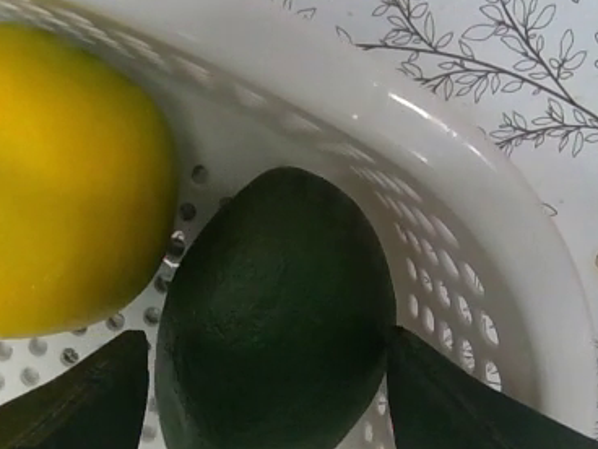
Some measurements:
[request] If the box drawn around the yellow lemon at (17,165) is expanded until it covers the dark-green avocado too, which vertical edge of the box stays where it was, the left or right one?
[reply] left
[request] If I put my fingers on the right side of the yellow lemon, from the camera's view, are they between the yellow lemon and the dark-green avocado?
[reply] yes
